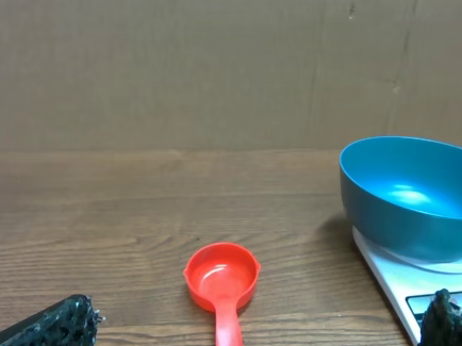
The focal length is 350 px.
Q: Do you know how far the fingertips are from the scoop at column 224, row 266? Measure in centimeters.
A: roughly 24.3 centimetres
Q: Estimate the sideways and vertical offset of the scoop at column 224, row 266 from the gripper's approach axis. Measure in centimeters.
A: 3.8 centimetres left, then 13.8 centimetres down
